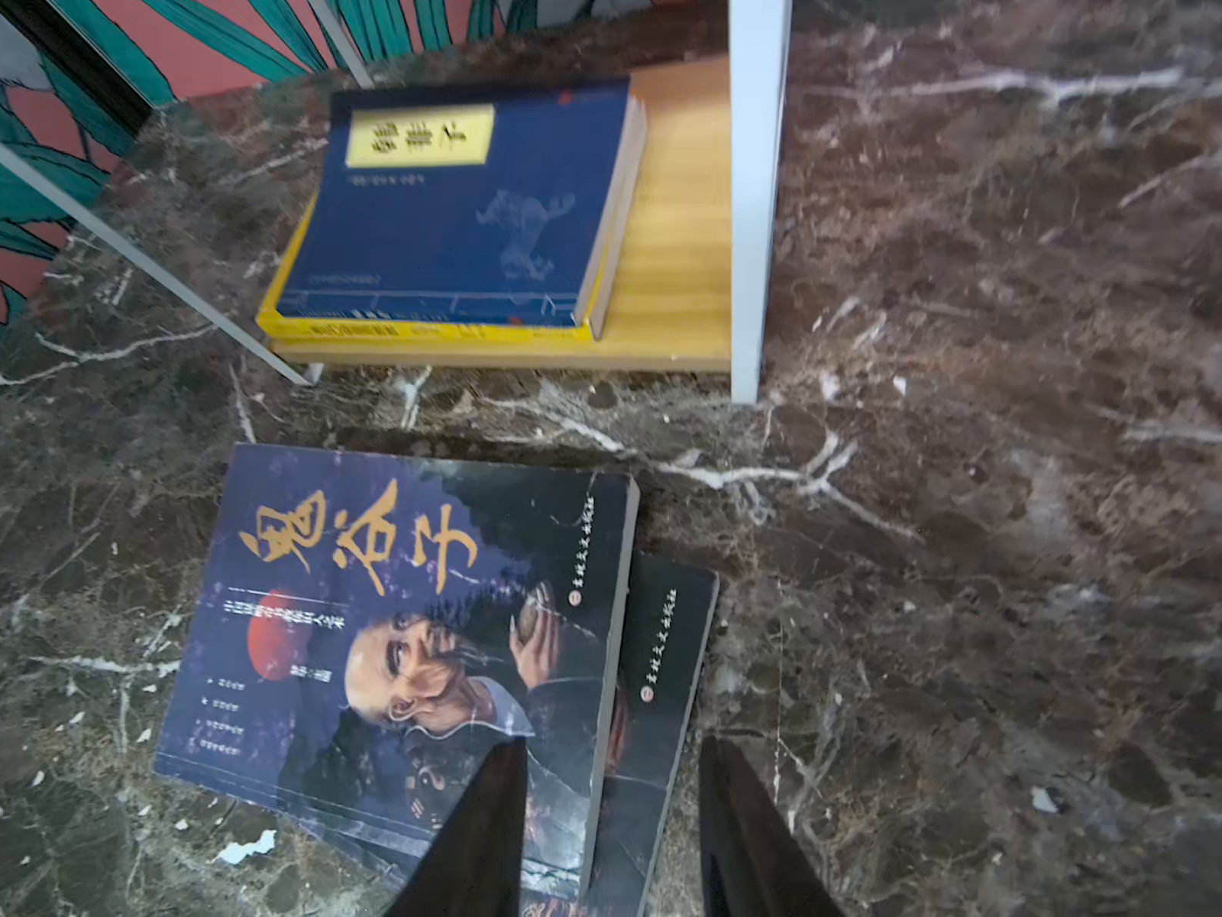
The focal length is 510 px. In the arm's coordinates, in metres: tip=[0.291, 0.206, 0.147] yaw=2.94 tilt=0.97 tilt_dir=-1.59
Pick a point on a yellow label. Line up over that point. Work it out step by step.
Yellow label: pixel (397, 138)
Spot straight below the gripper: (694, 763)
Offset right in the picture: about -0.136 m
Offset up in the picture: about 0.294 m
Picture right, in the arm's axes = (cos(yaw), sin(yaw)) = (cos(2.94), sin(2.94)) = (-0.980, 0.200)
Picture up, in the arm's axes = (-sin(yaw), cos(yaw)) = (-0.200, -0.980)
Move = offset right * picture right + offset up * picture up = -0.136 * (-0.980, 0.200) + 0.294 * (-0.200, -0.980) = (0.074, -0.315) m
New position = tip + move = (0.291, 0.206) + (0.074, -0.315) = (0.365, -0.109) m
Length of the move = sqrt(0.074^2 + (-0.315)^2) = 0.324 m
Lined up to begin with (within 0.02 m)? 0.324 >= 0.02, so no
